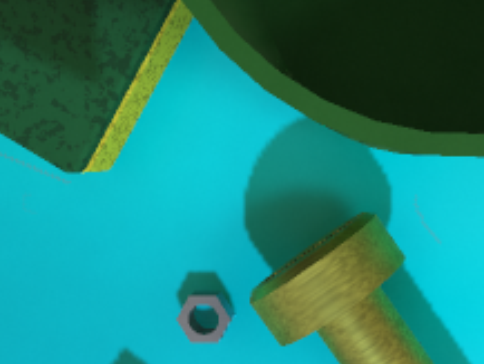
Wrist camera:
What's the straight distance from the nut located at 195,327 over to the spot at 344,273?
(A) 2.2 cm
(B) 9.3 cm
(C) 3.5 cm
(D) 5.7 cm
D

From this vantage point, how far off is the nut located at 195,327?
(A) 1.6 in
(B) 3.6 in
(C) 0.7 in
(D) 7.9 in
D

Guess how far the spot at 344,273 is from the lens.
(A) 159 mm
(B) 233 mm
A

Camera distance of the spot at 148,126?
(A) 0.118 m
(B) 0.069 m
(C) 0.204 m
C

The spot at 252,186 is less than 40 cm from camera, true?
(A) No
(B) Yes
B

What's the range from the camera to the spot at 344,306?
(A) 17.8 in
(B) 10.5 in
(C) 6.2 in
C

